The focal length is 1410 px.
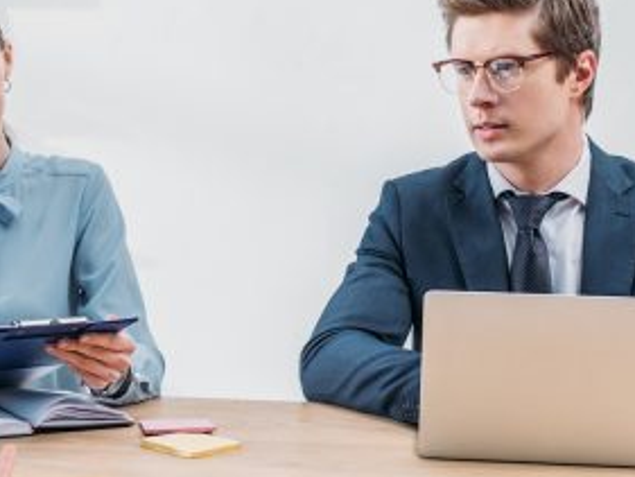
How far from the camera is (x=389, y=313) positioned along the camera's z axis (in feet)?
6.26

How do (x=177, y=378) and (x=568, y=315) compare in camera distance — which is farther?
(x=177, y=378)

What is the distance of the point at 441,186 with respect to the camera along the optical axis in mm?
1994

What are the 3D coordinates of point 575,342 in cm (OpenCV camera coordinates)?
(26, 11, 145)

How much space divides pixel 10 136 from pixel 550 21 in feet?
2.68

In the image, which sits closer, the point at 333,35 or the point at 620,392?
the point at 620,392

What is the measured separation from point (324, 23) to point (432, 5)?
27cm

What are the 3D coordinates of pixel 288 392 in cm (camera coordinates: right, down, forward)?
(-8, 41, 373)

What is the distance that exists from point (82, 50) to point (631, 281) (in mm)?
2075

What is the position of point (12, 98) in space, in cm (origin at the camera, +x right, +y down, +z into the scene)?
(-81, -37, 369)

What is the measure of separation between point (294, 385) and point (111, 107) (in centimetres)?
87

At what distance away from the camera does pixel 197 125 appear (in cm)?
367

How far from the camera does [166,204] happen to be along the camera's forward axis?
12.1 ft

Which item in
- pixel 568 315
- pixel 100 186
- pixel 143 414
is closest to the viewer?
pixel 568 315

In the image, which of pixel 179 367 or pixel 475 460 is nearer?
pixel 475 460

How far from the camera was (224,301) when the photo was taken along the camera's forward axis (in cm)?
372

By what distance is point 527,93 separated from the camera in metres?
1.97

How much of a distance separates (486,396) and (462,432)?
0.05 m

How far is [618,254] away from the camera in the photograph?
1946 mm

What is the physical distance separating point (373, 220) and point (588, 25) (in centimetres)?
40

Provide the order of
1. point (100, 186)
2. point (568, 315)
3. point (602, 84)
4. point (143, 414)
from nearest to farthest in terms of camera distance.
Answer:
point (568, 315)
point (143, 414)
point (100, 186)
point (602, 84)

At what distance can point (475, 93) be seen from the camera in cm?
197

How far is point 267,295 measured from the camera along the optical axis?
3.71 metres
